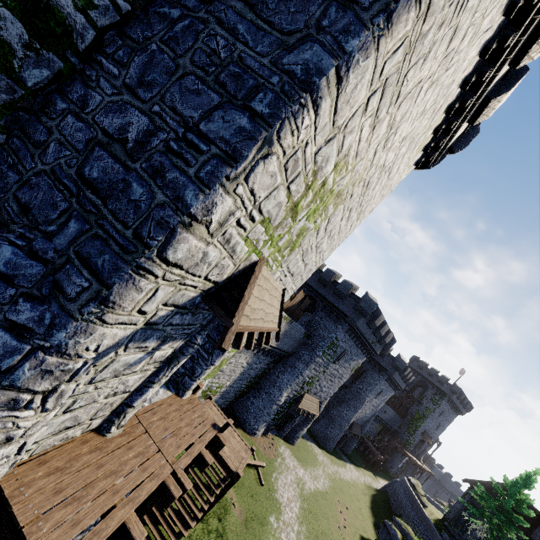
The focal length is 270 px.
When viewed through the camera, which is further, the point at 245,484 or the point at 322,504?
the point at 322,504

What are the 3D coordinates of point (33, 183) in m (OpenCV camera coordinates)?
(-3.12, -1.14, 3.56)

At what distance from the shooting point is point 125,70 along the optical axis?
3.74 m

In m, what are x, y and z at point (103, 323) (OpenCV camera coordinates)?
(-2.06, 0.66, 3.33)

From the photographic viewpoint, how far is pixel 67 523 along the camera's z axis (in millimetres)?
4090

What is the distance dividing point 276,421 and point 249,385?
593cm

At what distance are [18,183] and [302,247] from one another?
6.00m

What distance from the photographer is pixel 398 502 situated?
113 feet

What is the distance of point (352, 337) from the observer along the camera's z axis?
27938mm

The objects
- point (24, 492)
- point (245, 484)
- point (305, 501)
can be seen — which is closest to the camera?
point (24, 492)

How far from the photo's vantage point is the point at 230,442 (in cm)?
1516

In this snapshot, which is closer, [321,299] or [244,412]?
[244,412]

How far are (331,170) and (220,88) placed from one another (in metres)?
2.65

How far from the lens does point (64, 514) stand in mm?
4152

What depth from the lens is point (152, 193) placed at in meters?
3.21

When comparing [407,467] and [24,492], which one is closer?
[24,492]

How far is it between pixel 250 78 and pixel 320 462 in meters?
39.9

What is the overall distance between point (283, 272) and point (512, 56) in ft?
31.9

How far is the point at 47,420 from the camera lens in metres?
3.73

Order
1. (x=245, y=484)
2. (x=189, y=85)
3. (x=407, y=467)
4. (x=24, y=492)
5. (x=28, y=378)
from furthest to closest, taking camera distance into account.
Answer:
(x=407, y=467) → (x=245, y=484) → (x=24, y=492) → (x=189, y=85) → (x=28, y=378)

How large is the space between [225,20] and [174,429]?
29.4ft

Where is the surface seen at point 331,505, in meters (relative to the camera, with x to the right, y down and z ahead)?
(5.97, 23.01, 26.34)

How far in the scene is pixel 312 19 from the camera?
3.38 metres
